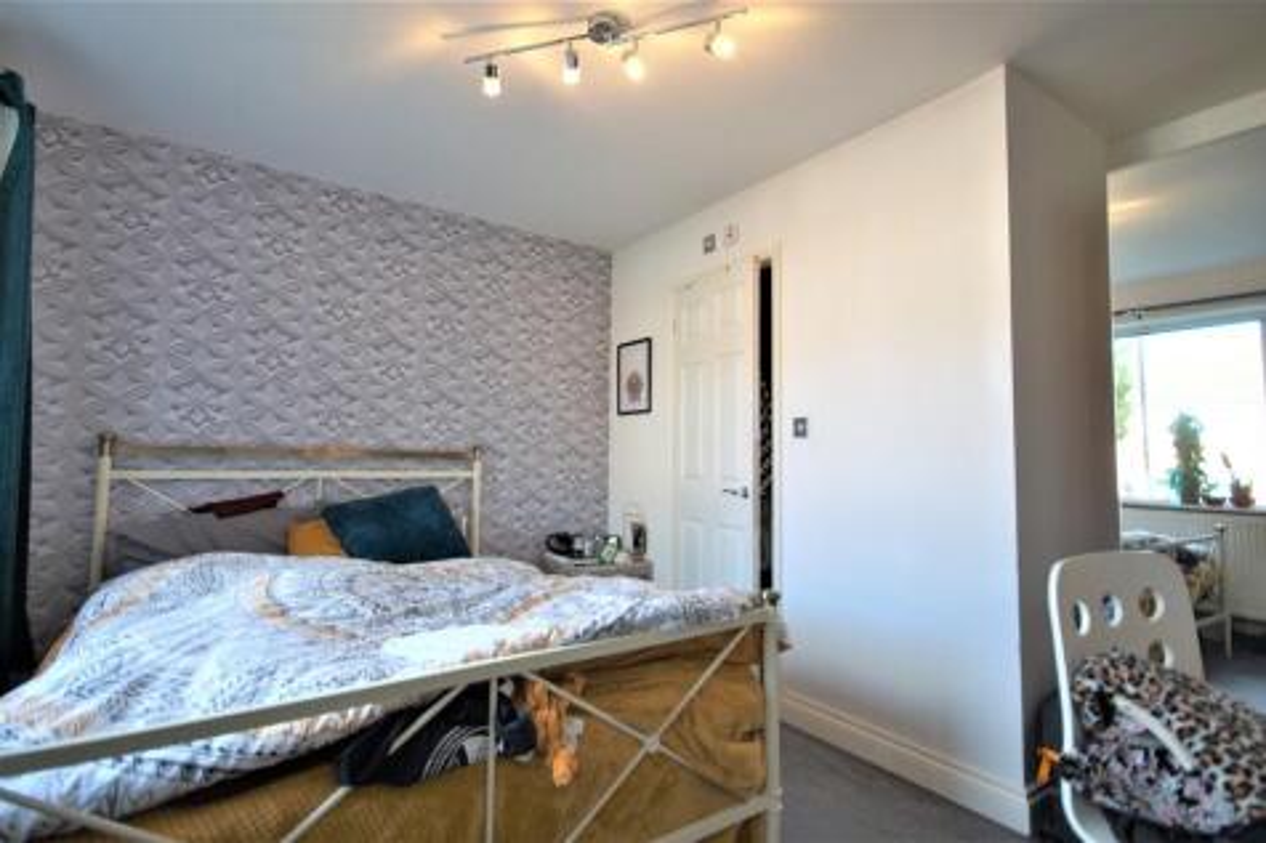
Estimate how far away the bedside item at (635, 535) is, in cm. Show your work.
Opposite edges: (634, 505), (638, 559)
True span ≈ 29.7 cm
Apparent span = √((638 - 634)² + (559 - 505)²) = 54 px
Focal length ≈ 560 px
Distance from the camera = focal length · true span / apparent span = 560 · 29.7 / 54 = 308.0 cm
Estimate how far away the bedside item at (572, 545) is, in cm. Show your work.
Opposite edges: (543, 541), (594, 548)
True span ≈ 27.4 cm
Apparent span = √((594 - 543)² + (548 - 541)²) = 51 px
Distance from the camera = focal length · true span / apparent span = 560 · 27.4 / 51 = 300.9 cm
